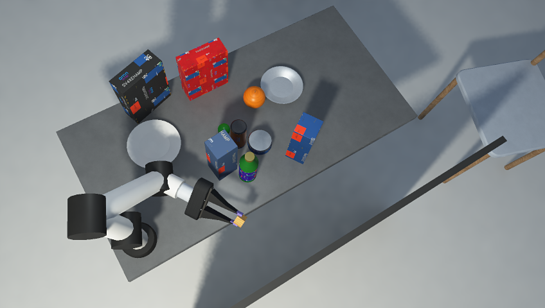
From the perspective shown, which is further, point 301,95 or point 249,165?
point 301,95

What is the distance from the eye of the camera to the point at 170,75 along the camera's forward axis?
232.7 cm

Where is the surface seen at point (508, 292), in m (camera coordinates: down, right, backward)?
(0.683, 1.162, -2.078)

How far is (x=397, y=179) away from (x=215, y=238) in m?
0.995

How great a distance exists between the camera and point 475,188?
225.6cm

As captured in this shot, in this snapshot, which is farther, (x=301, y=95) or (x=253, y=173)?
(x=301, y=95)

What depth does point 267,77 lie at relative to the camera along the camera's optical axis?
60.99 inches

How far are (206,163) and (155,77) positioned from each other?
325 mm

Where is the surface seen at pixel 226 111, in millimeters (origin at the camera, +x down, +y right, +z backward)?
(-150, -164, -1502)

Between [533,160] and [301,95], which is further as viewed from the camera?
[533,160]

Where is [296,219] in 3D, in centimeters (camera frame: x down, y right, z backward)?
(32.7, 12.1, -211.0)

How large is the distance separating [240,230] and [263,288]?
1.025 metres

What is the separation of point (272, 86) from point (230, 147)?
41.5 centimetres

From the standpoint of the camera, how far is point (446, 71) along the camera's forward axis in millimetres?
2501

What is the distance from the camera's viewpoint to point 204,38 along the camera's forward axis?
2430 mm

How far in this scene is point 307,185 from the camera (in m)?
2.176

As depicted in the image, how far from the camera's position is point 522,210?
2237 millimetres

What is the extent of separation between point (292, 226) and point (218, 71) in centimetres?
96.4

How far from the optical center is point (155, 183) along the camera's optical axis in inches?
46.60

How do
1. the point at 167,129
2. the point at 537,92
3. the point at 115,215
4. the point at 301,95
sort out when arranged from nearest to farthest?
the point at 115,215 → the point at 167,129 → the point at 301,95 → the point at 537,92

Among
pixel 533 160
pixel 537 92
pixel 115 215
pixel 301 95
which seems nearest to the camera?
pixel 115 215

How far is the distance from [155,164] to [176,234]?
0.815ft

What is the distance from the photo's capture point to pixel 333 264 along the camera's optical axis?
6.720 feet
